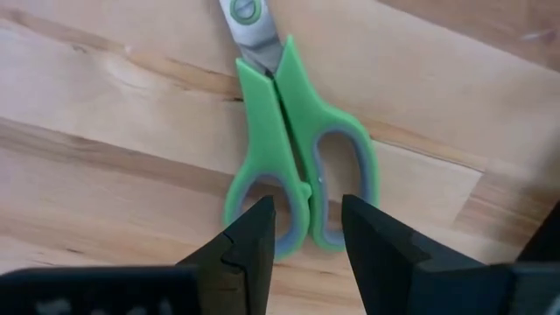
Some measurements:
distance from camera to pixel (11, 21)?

104 mm

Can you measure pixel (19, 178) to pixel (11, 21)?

66 mm

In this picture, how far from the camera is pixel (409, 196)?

147 mm

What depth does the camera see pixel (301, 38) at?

117 mm

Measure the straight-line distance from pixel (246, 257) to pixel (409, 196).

113 mm

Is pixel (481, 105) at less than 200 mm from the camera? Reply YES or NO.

YES

